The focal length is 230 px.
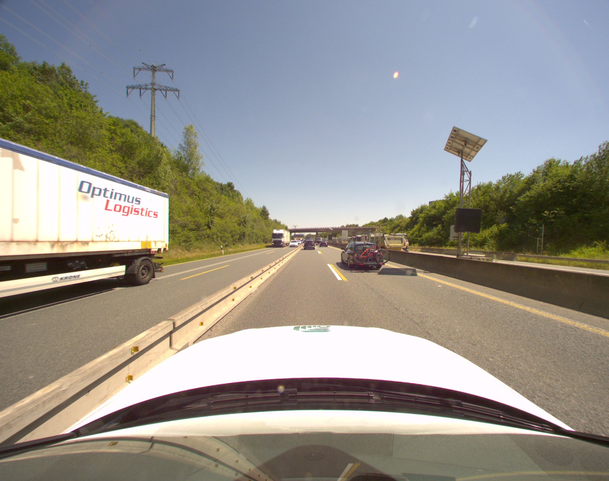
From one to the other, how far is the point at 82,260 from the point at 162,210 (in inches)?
121

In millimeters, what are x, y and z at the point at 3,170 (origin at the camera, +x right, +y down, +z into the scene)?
(-5698, -1263, 4259)

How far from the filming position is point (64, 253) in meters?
5.40

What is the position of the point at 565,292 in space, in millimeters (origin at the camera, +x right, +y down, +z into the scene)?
(6009, 1243, 5342)

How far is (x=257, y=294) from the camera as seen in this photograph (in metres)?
6.47

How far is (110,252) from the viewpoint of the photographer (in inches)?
262

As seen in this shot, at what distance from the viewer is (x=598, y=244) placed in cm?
2235

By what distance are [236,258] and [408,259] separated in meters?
13.4

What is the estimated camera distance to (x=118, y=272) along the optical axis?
23.3 ft

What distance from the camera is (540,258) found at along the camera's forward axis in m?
25.4

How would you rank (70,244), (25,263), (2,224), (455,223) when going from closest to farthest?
(2,224), (25,263), (70,244), (455,223)

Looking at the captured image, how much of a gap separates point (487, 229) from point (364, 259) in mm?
39980

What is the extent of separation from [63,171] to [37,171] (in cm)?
53

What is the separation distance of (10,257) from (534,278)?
12042 mm

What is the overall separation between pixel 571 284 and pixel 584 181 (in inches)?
1312

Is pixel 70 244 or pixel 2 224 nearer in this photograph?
pixel 2 224

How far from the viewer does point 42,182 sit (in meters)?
4.89

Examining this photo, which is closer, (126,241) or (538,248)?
(126,241)

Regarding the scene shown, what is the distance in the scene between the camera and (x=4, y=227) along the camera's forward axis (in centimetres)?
429

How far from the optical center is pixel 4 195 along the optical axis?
430 centimetres

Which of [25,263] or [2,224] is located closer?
[2,224]

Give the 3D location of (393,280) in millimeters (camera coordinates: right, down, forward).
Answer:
(3139, 1524, 8462)

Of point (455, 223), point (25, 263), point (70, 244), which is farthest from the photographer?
point (455, 223)
